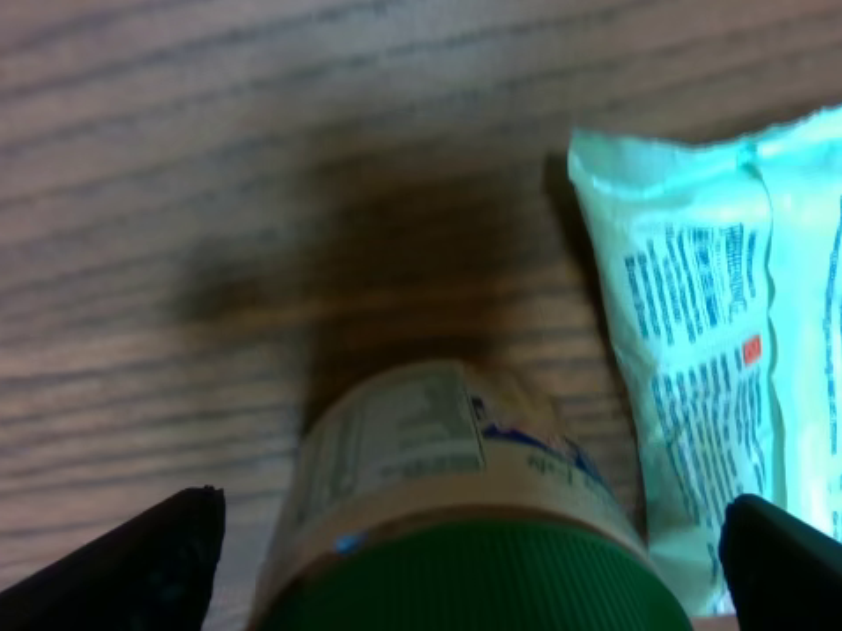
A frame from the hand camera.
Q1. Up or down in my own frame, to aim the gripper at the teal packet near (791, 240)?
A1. up

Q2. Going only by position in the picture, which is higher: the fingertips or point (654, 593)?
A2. the fingertips

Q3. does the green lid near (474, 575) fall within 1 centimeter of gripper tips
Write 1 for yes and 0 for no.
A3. 0

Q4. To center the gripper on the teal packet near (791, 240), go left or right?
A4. right

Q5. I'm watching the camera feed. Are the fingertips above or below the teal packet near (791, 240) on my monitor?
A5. below

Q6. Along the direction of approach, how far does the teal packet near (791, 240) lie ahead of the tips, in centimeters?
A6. 2.9

